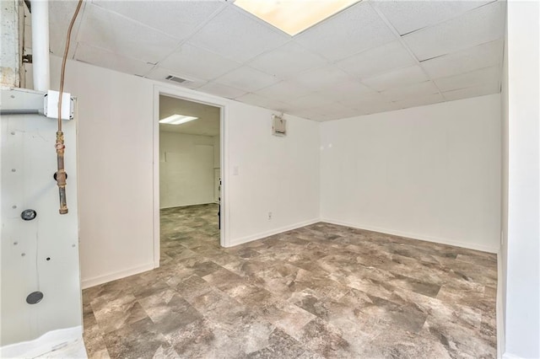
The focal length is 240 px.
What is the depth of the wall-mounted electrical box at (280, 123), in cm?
455.1
